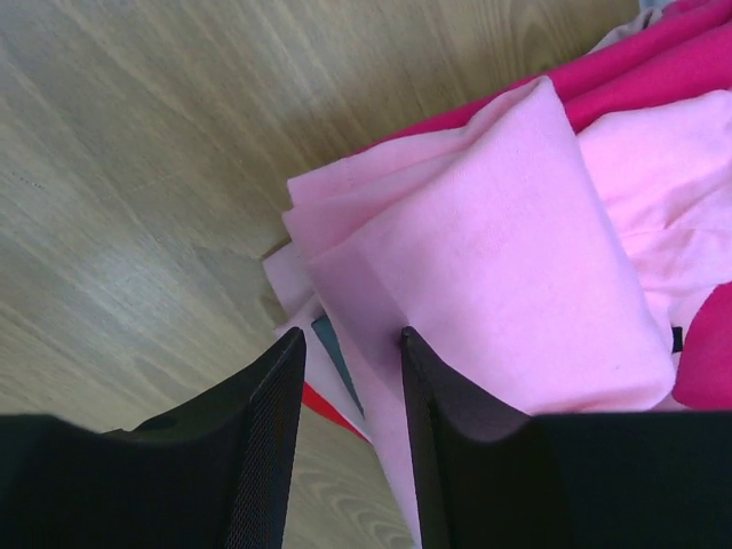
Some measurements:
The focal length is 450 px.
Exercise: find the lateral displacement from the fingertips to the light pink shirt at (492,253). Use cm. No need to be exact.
5 to the right

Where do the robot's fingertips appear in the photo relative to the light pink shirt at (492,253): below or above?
below

